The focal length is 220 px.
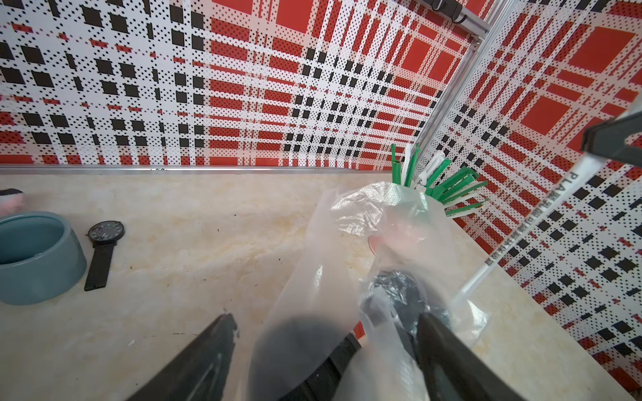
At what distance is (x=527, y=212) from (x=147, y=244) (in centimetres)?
86.1

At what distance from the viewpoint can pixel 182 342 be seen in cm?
28.1

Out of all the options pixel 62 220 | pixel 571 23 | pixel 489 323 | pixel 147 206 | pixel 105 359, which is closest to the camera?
pixel 105 359

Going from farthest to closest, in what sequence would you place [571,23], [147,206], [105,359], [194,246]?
[571,23] → [147,206] → [194,246] → [105,359]

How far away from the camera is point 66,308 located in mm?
271

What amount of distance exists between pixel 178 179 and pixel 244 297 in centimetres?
29.4

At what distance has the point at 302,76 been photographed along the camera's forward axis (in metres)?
0.54

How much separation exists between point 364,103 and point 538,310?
2.138 ft

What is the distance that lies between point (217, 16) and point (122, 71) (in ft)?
0.63

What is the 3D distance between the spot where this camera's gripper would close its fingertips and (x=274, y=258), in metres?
0.33

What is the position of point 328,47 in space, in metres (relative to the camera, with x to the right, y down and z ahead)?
(0.010, -0.327, 0.521)

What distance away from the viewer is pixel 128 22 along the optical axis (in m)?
0.36

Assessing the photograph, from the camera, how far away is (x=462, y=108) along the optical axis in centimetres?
73.2

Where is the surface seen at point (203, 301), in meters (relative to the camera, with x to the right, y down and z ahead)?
(-0.174, 0.139, 0.323)

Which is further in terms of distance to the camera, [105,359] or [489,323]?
[489,323]

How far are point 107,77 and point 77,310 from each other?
359 millimetres

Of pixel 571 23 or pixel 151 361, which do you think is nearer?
pixel 151 361

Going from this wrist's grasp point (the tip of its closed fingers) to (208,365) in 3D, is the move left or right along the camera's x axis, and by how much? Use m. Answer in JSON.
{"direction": "left", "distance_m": 0.039}

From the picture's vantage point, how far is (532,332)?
47.3cm

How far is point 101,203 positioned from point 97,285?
15.8cm

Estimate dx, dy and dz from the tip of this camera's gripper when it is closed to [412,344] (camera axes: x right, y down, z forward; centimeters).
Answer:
(4.6, 2.1, 2.2)

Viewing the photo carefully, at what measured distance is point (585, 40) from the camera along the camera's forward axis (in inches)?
19.61

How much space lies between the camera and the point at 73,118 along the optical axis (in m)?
0.41

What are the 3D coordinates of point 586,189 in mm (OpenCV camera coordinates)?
(594, -19, 509)

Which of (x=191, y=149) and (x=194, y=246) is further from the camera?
(x=191, y=149)

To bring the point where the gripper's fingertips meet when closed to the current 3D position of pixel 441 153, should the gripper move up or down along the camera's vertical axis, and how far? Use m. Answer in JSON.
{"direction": "up", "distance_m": 0.138}

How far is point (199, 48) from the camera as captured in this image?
425mm
